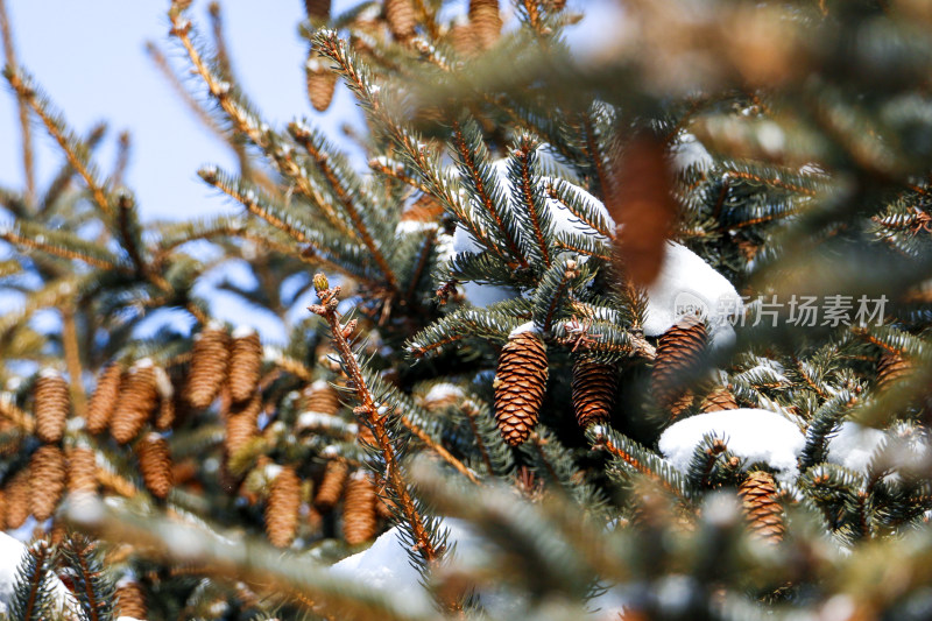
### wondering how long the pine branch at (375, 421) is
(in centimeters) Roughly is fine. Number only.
23

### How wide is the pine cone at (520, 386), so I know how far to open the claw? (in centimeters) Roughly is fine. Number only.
5

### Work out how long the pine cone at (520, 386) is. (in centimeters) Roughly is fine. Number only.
10

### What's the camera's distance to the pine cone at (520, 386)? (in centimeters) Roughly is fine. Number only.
111

